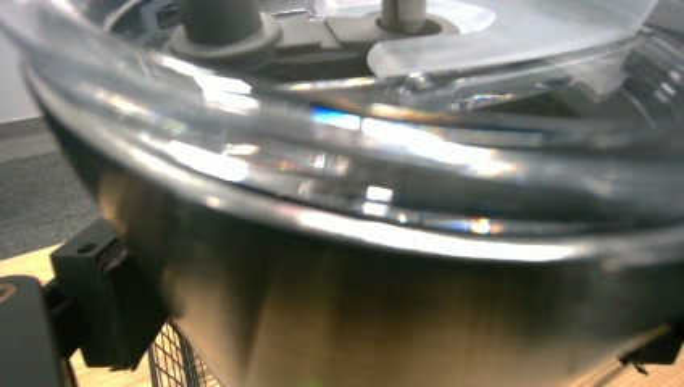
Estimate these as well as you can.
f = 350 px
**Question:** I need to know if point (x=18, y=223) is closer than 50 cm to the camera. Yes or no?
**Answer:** No.

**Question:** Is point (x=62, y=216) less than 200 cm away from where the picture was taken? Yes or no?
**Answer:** Yes.

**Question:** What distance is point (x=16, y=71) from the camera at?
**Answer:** 132.0 cm.

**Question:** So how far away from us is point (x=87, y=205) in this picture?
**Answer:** 118.5 cm.

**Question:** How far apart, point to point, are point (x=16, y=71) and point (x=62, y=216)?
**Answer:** 64.3 cm.

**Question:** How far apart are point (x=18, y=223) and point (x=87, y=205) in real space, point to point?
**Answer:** 19.8 cm.

